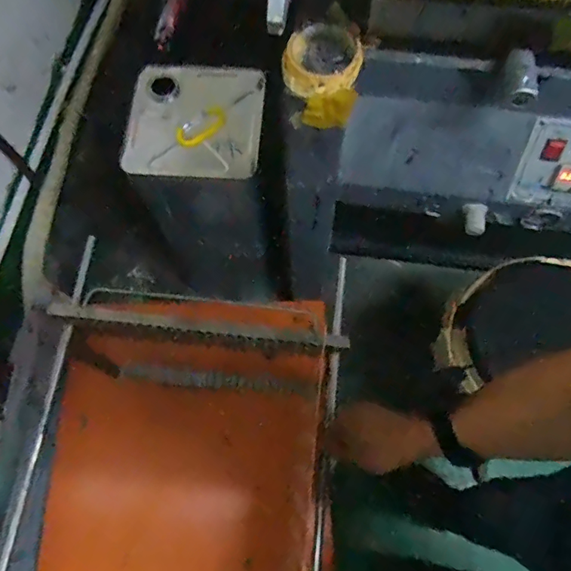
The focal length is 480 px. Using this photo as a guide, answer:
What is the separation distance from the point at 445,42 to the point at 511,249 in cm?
44.6

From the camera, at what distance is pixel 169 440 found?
102.6cm

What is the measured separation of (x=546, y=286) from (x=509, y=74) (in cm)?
48.2

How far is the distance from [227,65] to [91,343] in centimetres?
53.8

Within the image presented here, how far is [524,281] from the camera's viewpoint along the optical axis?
0.902 metres

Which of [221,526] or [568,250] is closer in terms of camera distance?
[568,250]

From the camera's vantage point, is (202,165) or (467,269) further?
(467,269)

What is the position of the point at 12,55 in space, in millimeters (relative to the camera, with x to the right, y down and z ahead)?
(-688, -580, 1201)

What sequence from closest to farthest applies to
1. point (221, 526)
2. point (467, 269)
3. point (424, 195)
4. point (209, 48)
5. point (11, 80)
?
point (424, 195), point (209, 48), point (467, 269), point (221, 526), point (11, 80)

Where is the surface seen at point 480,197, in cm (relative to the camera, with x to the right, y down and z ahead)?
(29.2, -13.1, 71.1)

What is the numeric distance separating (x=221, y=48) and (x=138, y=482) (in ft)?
2.828

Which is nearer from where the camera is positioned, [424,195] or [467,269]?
[424,195]

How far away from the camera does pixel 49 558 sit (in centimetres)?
88.4

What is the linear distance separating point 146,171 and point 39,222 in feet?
2.322

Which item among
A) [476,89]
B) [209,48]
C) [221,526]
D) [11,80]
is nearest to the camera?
[476,89]

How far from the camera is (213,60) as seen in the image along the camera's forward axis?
84.5 cm

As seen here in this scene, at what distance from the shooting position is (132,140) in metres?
0.818

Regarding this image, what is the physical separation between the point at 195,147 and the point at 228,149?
5.6 centimetres

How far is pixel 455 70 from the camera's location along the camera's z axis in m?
0.569

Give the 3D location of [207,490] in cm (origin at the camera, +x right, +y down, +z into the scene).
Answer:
(-17.0, 44.6, 103.7)

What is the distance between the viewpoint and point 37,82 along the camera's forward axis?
1292 millimetres

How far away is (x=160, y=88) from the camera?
86.1cm

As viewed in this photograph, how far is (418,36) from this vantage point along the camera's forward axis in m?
0.548
